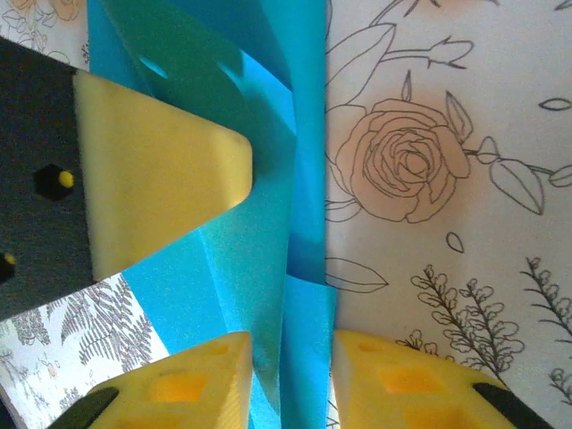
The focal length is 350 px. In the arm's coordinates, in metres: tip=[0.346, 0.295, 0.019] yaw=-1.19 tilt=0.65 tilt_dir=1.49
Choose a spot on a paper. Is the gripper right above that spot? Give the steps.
Paper: at (259, 268)
Where the gripper would land: (299, 341)
Gap right in the picture ≈ -0.012 m
Gap up in the picture ≈ 0.020 m
Picture right, in the arm's axes = (cos(yaw), sin(yaw)) = (cos(-1.19), sin(-1.19)) = (0.372, -0.928)
Picture up, in the arm's axes = (-sin(yaw), cos(yaw)) = (0.928, 0.372)
Move = gap right · picture right + gap up · picture up = -0.012 · (0.372, -0.928) + 0.020 · (0.928, 0.372) = (0.014, 0.019) m
Goal = tip + move = (0.346, 0.295) + (0.014, 0.019) = (0.360, 0.314) m
Length of the move = √(0.014² + 0.019²) = 0.024 m
Lined up (within 0.02 m)? 0.024 ≥ 0.02, so no
